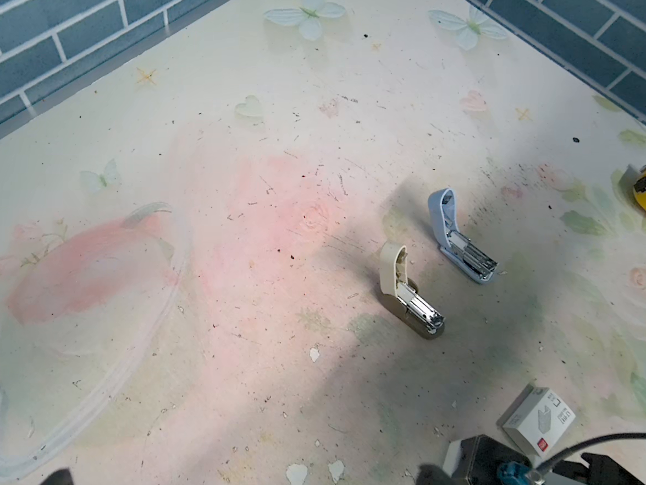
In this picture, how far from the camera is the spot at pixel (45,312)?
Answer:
The depth is 30.2 cm.
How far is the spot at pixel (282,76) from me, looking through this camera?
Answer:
Roughly 49.6 cm.
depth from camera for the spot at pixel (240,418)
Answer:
It's 31.6 cm away.
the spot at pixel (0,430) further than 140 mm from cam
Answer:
Yep
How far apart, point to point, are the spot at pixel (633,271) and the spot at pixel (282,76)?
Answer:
Around 45.7 cm.
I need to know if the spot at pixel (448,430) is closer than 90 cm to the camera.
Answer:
Yep
